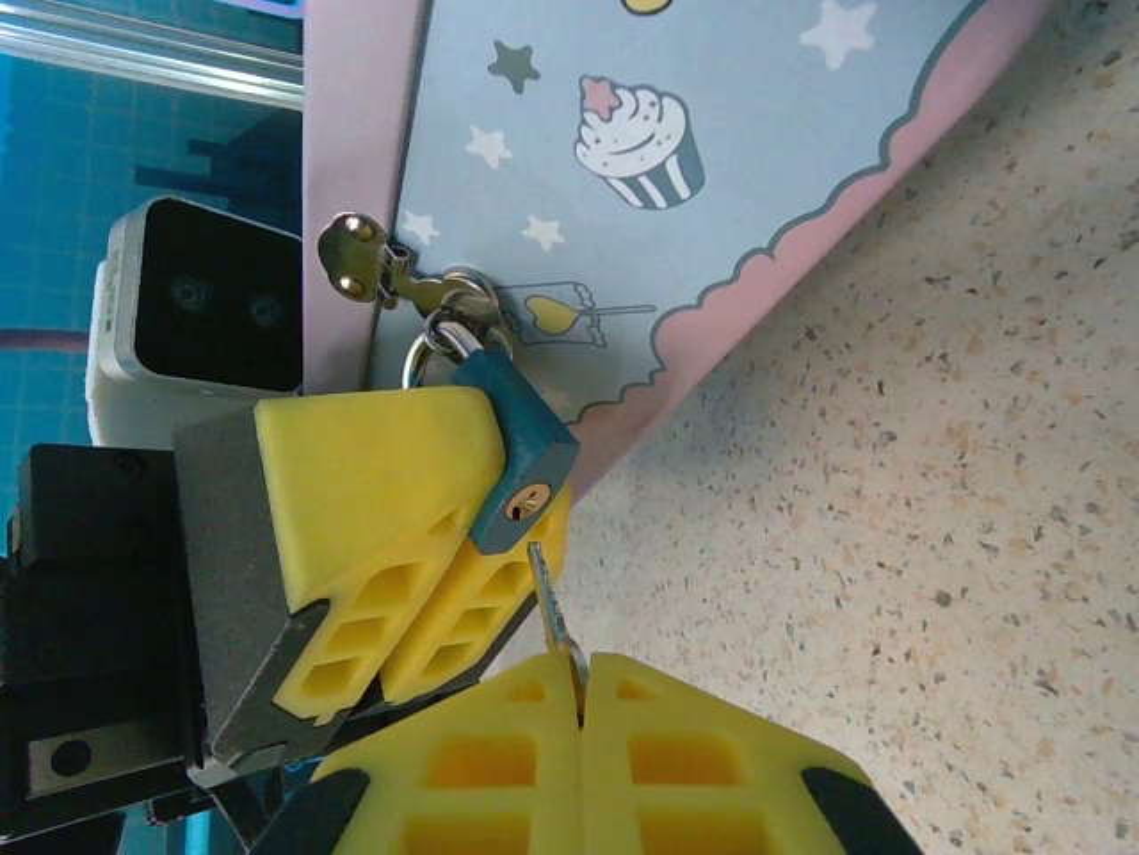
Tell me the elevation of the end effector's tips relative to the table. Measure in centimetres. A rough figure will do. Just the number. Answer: 9
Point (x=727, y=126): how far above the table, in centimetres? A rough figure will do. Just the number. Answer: 7
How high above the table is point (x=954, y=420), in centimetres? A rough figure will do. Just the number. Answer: 0
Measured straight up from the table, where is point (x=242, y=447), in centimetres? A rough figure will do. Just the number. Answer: 13
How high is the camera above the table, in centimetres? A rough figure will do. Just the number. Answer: 12
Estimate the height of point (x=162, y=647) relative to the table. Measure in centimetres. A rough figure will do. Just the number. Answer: 15
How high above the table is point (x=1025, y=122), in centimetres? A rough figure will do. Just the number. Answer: 0
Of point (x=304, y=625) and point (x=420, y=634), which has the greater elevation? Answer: point (x=304, y=625)
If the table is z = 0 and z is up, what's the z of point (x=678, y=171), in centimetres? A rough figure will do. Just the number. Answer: 8
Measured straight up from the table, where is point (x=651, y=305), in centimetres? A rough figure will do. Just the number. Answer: 7
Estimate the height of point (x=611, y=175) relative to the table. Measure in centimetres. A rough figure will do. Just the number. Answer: 8
